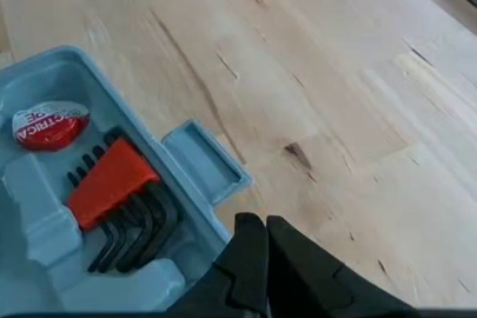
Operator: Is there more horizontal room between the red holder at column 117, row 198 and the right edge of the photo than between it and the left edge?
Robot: Yes
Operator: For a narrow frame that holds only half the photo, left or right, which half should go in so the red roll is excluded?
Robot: Right
